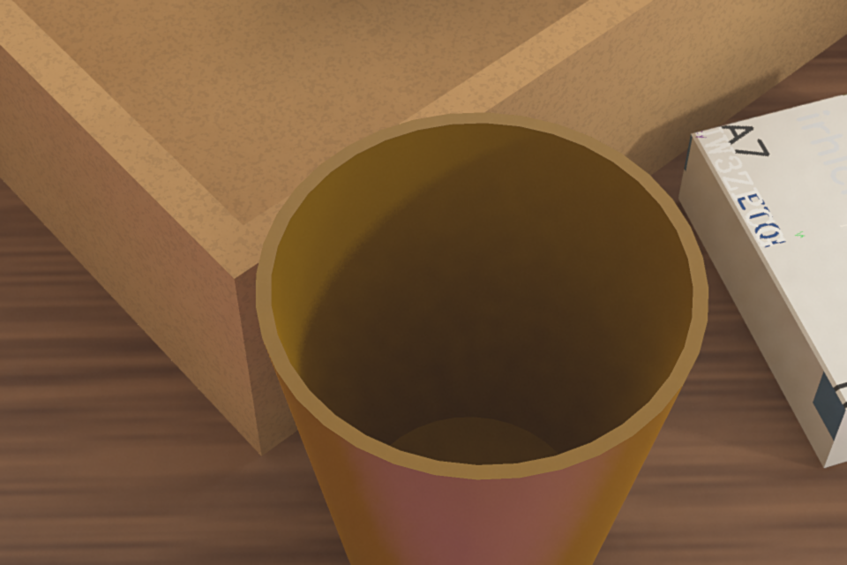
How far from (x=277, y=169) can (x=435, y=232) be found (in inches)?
4.27

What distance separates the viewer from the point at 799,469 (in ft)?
1.373

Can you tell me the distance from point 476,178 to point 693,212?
0.114m

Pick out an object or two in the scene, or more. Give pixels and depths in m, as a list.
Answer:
- cup (479, 336): 0.401 m

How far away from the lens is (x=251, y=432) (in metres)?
0.416

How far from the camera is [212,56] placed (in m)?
0.498

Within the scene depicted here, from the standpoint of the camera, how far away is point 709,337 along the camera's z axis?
0.442 meters

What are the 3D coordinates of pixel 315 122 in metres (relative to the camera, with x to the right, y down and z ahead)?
(-0.031, -0.046, 0.482)

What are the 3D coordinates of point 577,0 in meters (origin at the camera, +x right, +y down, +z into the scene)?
(0.047, -0.086, 0.511)

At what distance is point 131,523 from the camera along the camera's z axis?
41.0cm

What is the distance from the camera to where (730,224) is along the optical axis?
436 mm

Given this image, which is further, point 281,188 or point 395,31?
point 395,31

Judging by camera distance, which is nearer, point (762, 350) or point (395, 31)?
point (762, 350)

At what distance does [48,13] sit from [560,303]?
8.24 inches

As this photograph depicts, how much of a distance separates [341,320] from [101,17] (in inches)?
7.03

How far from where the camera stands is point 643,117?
1.469 feet

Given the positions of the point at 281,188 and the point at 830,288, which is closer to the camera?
the point at 830,288

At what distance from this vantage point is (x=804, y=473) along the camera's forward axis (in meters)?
0.418
